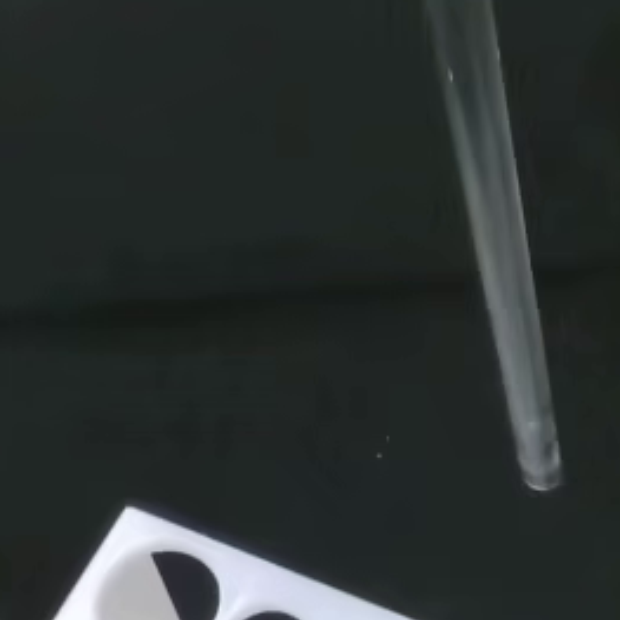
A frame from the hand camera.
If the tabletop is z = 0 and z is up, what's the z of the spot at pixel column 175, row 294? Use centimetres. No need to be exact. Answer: 0cm
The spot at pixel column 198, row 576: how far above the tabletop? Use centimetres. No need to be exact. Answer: 8cm
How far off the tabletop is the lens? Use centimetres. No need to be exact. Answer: 40cm
